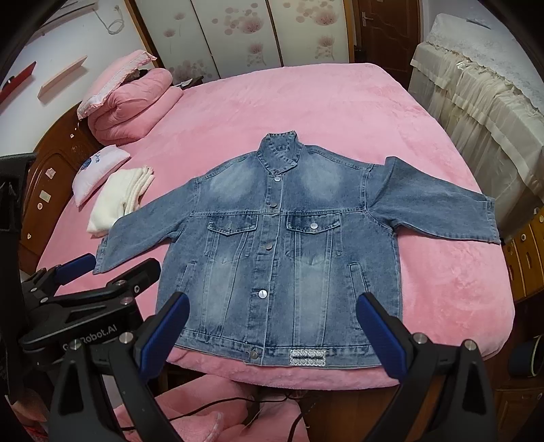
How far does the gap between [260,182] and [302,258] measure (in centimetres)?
25.0

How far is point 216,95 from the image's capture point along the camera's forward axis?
1076 mm

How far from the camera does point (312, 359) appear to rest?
325mm

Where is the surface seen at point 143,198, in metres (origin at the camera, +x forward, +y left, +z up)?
(0.667, 0.481, 0.135)

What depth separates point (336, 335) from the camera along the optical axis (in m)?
0.335

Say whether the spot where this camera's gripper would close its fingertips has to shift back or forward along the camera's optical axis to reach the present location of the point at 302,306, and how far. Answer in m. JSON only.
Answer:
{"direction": "forward", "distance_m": 0.246}

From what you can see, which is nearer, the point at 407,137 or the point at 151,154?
the point at 407,137

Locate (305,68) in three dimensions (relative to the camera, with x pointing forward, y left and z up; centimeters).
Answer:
(106.7, -22.3, 111.4)

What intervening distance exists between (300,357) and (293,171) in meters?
0.456

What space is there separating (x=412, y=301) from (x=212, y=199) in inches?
21.76

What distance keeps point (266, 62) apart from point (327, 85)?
1298mm

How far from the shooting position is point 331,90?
812 mm

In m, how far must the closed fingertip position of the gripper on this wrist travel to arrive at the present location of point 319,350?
0.277

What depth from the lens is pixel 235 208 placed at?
1.735ft

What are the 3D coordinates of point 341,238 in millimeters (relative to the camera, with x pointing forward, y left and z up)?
(429, -147, -10)

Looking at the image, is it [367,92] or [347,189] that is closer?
[347,189]

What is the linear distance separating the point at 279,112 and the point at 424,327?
87.5 cm

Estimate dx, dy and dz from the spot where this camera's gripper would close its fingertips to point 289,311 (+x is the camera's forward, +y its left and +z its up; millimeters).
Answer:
(247, -31, -109)

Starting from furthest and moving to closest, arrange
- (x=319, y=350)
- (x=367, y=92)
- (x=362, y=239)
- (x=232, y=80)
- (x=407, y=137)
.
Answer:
1. (x=232, y=80)
2. (x=367, y=92)
3. (x=407, y=137)
4. (x=362, y=239)
5. (x=319, y=350)

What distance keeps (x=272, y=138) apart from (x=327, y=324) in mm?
564

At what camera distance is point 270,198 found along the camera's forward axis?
20.69 inches

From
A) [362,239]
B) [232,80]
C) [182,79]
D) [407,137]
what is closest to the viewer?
[362,239]

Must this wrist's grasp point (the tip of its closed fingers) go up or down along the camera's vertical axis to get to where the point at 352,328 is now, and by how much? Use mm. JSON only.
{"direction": "down", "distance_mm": 134}

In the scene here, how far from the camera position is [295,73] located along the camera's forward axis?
103.0cm

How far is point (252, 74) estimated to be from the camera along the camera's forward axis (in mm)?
1177

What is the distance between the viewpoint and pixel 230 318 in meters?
0.392
